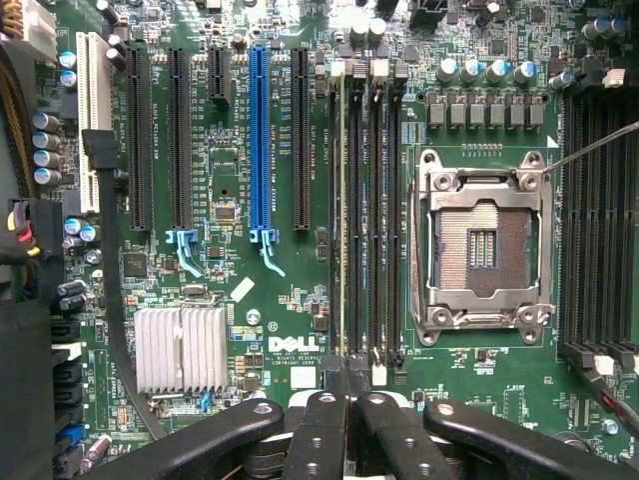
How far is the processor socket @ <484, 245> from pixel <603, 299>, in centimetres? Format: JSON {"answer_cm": 7.1}
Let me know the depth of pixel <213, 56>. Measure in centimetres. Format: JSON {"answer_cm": 19.2}
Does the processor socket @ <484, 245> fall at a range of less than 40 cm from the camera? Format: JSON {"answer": true}
